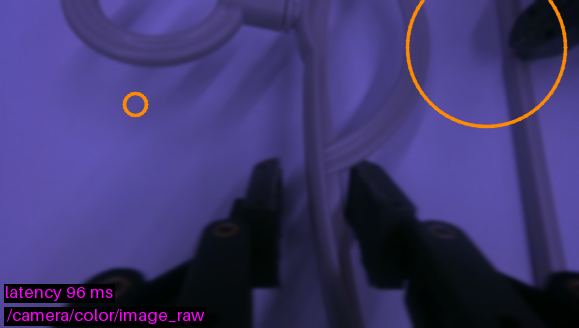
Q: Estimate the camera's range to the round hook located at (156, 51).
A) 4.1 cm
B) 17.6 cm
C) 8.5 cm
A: C
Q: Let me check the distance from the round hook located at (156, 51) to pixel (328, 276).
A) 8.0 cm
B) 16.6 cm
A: A
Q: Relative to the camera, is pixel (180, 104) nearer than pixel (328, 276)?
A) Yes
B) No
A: B
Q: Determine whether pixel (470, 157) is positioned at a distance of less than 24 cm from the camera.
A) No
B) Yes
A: B
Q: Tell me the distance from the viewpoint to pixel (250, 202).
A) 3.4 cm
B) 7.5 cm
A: B
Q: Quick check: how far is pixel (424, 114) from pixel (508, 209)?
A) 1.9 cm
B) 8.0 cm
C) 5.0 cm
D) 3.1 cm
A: C
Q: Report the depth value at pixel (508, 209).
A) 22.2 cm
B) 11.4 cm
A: B
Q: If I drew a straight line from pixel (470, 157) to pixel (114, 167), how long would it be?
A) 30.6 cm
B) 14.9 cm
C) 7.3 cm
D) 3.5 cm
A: B
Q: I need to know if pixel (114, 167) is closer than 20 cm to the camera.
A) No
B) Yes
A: B
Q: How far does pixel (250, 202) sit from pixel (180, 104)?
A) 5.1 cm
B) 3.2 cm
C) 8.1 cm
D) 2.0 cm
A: C
